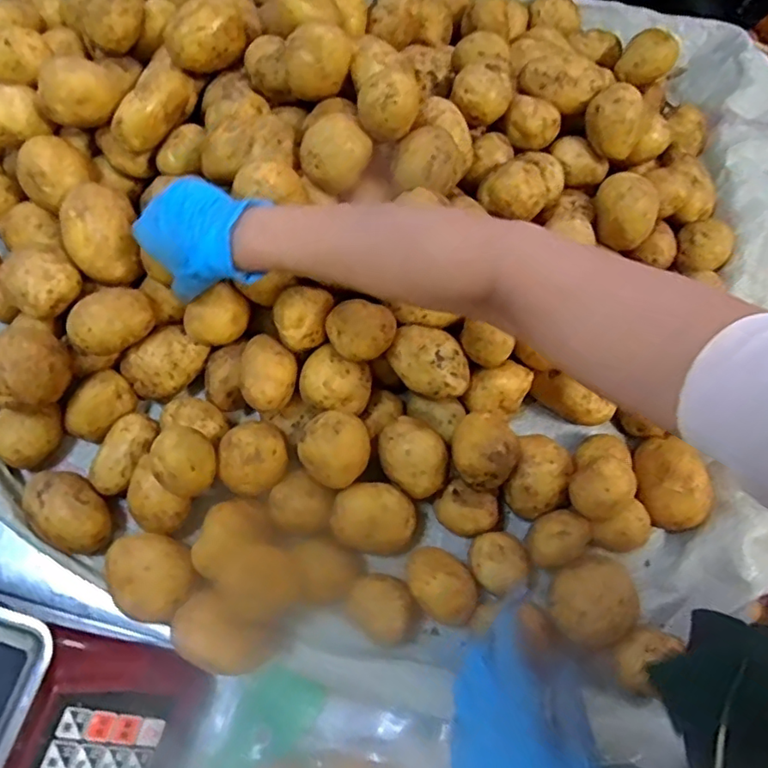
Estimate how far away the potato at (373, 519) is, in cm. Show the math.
Edge pixels: (330, 519), (418, 519)
Physical size ~ 8.0 cm
Size in pixels = 418 - 330 = 88 px
Focal length ~ 580 px
Distance from the camera = focal length * physical size / size in pixels = 580 * 8.0 / 88 = 52.7 cm
